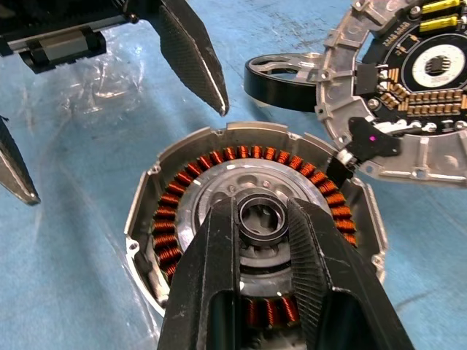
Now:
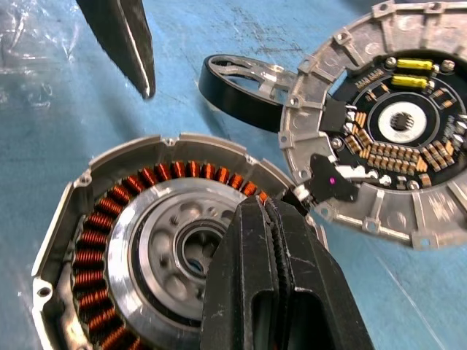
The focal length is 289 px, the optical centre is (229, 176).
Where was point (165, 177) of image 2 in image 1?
[218, 161]
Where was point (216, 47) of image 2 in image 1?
[258, 51]
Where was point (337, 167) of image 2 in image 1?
[376, 125]
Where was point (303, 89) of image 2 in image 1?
[332, 62]
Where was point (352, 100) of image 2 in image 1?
[383, 60]
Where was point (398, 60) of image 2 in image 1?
[422, 7]
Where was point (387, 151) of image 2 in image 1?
[427, 98]
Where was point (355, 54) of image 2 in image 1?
[376, 15]
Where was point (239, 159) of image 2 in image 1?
[283, 137]
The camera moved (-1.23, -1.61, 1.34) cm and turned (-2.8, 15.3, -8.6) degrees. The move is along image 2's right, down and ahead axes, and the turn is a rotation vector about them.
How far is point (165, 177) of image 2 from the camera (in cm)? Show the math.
Match in image 1: (218, 161)
Lens distortion: small
Without the rotation = (218, 161) rotated by (2.8, -15.3, 8.6) degrees = (142, 138)
Disparity in y = 138 - 177 = -39 px
Pixels from centre = 138 - 176 = -38 px
Depth = (focal length × move down - pixels from centre × move ahead) / disparity = (289 × (-1.61) - (-38) × 1.34) / (-39) = (-465.29 - (-50.92)) / (-39) = -414.37 / (-39) = 10.6 cm
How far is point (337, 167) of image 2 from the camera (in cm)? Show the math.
Match in image 1: (376, 125)
Lens distortion: small
Without the rotation = (376, 125) rotated by (2.8, -15.3, 8.6) degrees = (296, 131)
Disparity in x = 296 - 337 = -41 px
Pixels from centre = 296 - 229 = 67 px
Depth = (focal length × move right - pixels from centre × move ahead) / disparity = (289 × (-1.23) - 67 × 1.34) / (-41) = (-355.47 - 89.78) / (-41) = -445.25 / (-41) = 10.9 cm
